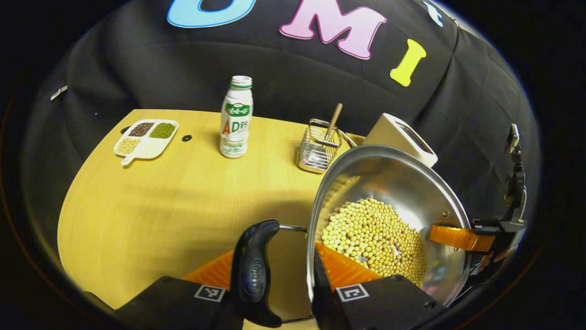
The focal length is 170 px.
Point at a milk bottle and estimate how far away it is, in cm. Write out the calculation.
Location: (236, 118)
Endpoints: (221, 115), (251, 118)
Apparent size = √((251 - 221)² + (118 - 115)²) = 30 px
Real size ≈ 5.9 cm
Depth = focal length · real size / apparent size = 170 · 5.9 / 30 = 33.4 cm
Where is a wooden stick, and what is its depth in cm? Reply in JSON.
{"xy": [334, 118], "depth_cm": 41.1}
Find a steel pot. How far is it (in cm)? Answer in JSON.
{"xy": [392, 180], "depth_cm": 21.9}
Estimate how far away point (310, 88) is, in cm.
58.0
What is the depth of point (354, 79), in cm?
56.3
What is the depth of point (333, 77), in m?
0.552
